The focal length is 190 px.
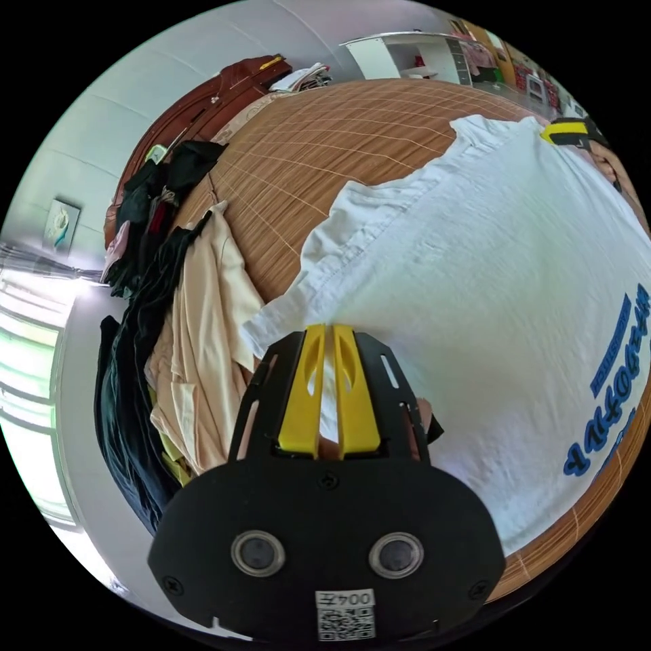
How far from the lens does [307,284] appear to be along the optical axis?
19.6 centimetres

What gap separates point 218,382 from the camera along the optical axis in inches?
9.13

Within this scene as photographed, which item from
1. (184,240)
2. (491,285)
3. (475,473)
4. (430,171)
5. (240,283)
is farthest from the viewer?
(184,240)

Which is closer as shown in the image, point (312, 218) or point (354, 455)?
point (354, 455)

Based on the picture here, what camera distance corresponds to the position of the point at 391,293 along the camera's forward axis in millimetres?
164

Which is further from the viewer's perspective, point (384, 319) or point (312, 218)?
point (312, 218)

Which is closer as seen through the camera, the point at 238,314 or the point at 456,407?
the point at 456,407

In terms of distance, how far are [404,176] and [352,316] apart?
20.2 centimetres

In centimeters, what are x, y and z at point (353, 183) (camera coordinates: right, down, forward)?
(3.2, -19.1, 20.2)

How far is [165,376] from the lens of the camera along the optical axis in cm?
24.4

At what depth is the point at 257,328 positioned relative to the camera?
19.3cm

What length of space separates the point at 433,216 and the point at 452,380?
0.16m

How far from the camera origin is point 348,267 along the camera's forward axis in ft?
0.61

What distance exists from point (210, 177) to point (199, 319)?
0.91 metres

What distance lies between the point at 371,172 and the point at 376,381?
0.28 metres

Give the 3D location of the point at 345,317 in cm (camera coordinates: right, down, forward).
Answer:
(1.5, -1.3, 17.6)

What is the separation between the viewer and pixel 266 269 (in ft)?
0.84

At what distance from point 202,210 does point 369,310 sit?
2.242 ft

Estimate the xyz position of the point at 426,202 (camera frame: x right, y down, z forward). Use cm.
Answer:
(10.6, -14.0, 16.3)

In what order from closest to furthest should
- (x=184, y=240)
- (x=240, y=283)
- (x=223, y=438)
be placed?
(x=223, y=438) → (x=240, y=283) → (x=184, y=240)

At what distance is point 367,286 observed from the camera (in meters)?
0.17

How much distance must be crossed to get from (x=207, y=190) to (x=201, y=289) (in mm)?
649

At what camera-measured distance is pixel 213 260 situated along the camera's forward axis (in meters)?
0.30
